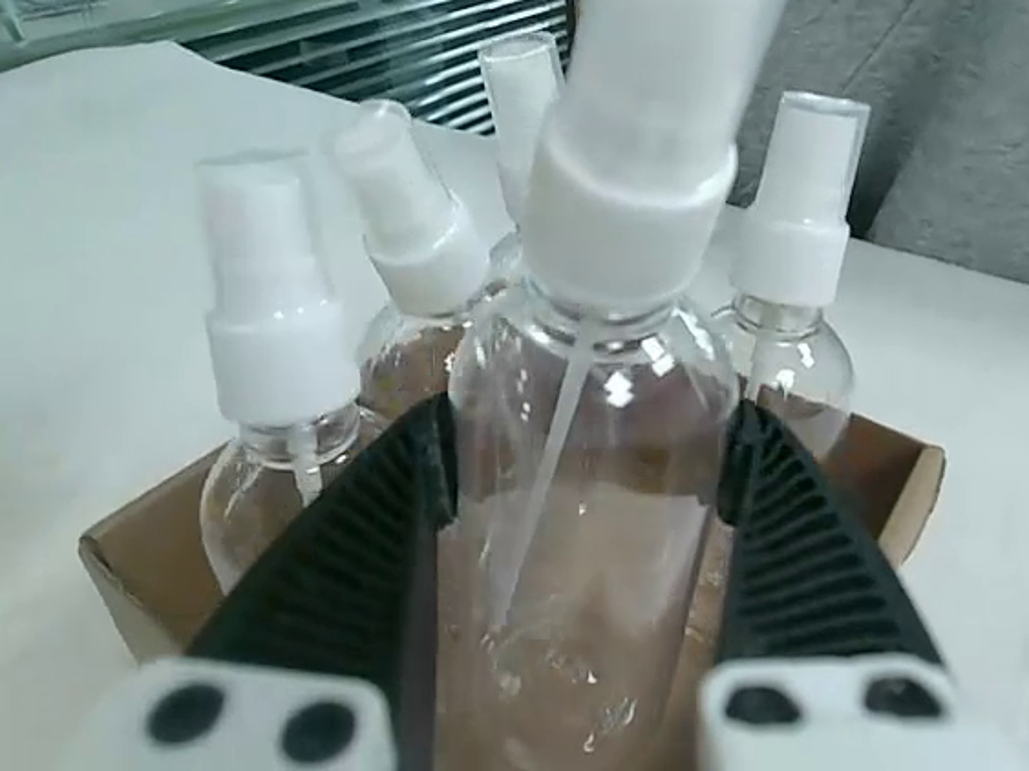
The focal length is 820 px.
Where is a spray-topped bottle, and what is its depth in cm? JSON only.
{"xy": [426, 251], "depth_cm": 16.2}
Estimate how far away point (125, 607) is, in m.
0.182
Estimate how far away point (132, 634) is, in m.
0.193
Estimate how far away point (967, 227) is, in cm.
37.6
